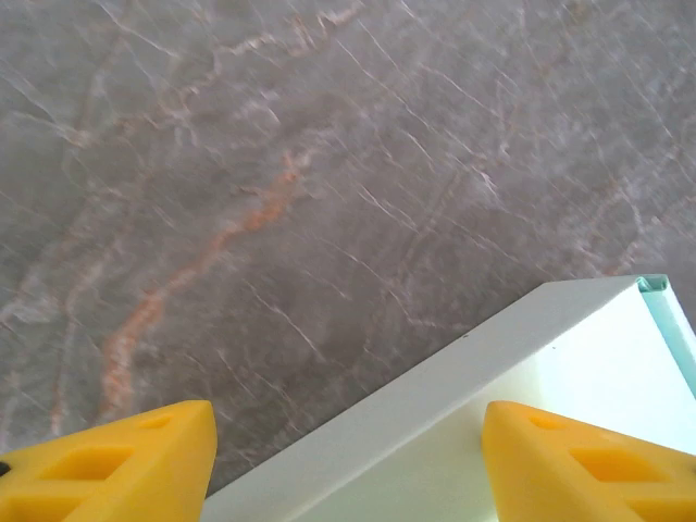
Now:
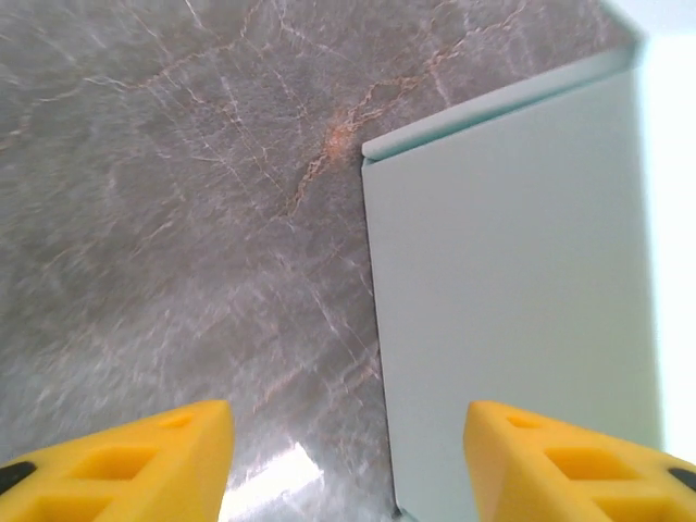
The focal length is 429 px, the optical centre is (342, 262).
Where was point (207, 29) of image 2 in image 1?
[328, 360]
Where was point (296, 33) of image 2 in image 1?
[425, 323]
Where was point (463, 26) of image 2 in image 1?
[634, 224]
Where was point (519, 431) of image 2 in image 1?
on the gripper
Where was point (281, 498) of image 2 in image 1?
out of view
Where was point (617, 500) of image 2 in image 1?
on the gripper
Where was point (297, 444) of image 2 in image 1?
out of view
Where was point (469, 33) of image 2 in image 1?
[642, 229]
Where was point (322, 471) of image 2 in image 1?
out of view
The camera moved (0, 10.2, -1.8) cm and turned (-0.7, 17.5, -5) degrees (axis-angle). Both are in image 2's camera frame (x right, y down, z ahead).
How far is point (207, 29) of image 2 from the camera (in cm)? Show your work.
In image 1: (328, 360)
Lens distortion: small
Without the rotation = (328, 360) rotated by (0.7, -17.5, 5) degrees = (183, 353)
Disparity in y = 353 − 29 = 324 px
Pixels from centre = 353 − 262 = 91 px
Depth = (focal length × move down − pixels from centre × move ahead) / disparity = (429 × 10.2 − 91 × (-1.8)) / 324 = (4375.8 − (-163.8)) / 324 = 4539.6 / 324 = 14.0 cm
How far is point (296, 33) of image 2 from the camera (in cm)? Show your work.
In image 1: (425, 323)
Lens distortion: small
Without the rotation = (425, 323) rotated by (0.7, -17.5, 5) degrees = (288, 318)
Disparity in y = 318 − 33 = 285 px
Pixels from centre = 318 − 262 = 56 px
Depth = (focal length × move down − pixels from centre × move ahead) / disparity = (429 × 10.2 − 56 × (-1.8)) / 285 = (4375.8 − (-100.8)) / 285 = 4476.6 / 285 = 15.7 cm
